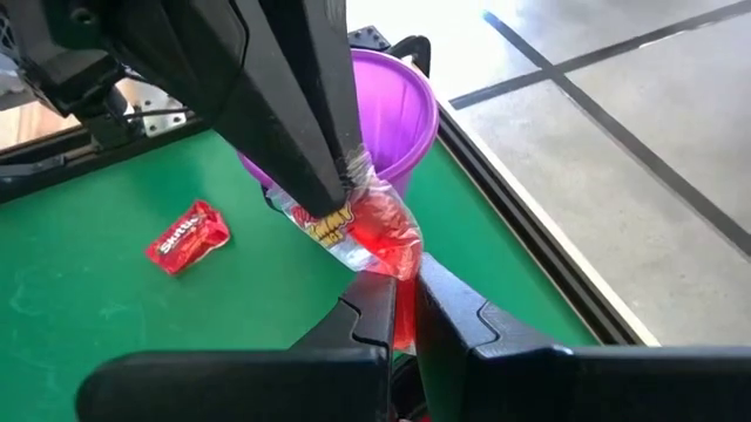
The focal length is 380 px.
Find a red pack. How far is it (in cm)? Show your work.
Position in the image: (196, 235)
Opposite edges: (161, 268), (219, 213)
Size in the image = sqrt((219 - 161)**2 + (268 - 213)**2) = 80 px
True size ~ 7.8 cm
Distance = focal length * true size / size in the image = 380 * 7.8 / 80 = 37.0 cm
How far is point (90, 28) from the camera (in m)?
0.089
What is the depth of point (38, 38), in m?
0.348
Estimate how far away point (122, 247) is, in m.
0.409
